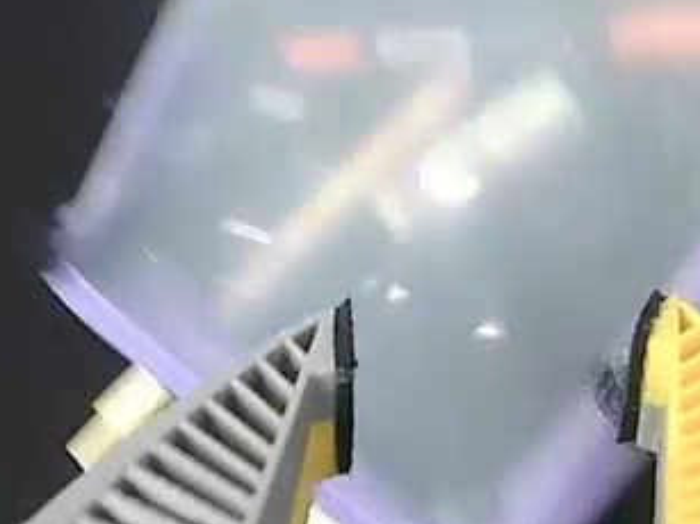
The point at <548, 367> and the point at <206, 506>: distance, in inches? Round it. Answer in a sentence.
The point at <206, 506> lies at a distance from the point at <548, 367> of about 7 in.
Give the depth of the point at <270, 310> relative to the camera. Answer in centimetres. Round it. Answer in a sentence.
The estimated depth of the point at <270, 310> from the camera is 31 cm.
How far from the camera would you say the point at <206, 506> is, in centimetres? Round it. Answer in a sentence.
The point at <206, 506> lies at roughly 10 cm from the camera.
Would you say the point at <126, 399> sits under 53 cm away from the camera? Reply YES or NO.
YES
